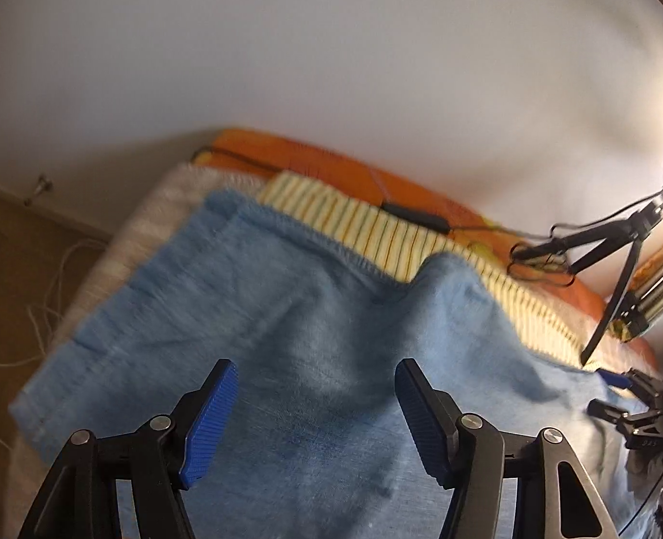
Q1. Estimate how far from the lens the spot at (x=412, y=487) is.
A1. The depth is 11.3 centimetres.

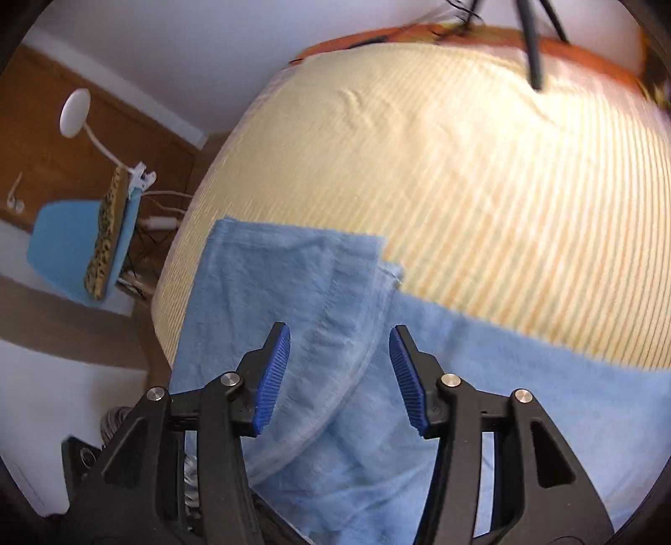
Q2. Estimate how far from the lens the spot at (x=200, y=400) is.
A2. The depth is 6.1 centimetres.

